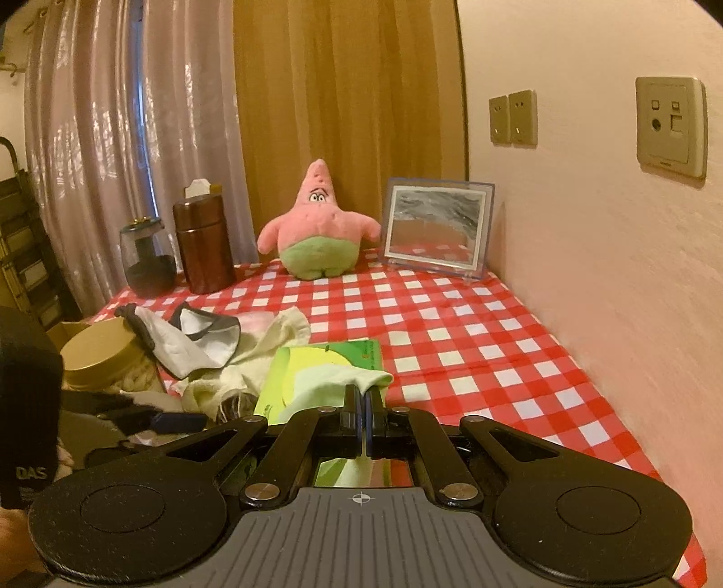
depth at the spot at pixel <607, 159>: 10.2 inches.
the spot at pixel <573, 82> depth: 10.7 inches.
the spot at pixel <96, 211> distance from viewpoint: 57.1 inches.
camera-to-spot at pixel <455, 354> distance: 15.8 inches.
the spot at pixel <269, 101> distance from viewpoint: 24.0 inches.
distance camera to the spot at pixel <356, 206>: 28.9 inches.
distance camera to the spot at pixel <337, 184>: 27.9 inches.
estimated 3D distance, the spot at pixel <337, 184> to the spot at pixel <356, 206>: 2.6 inches.
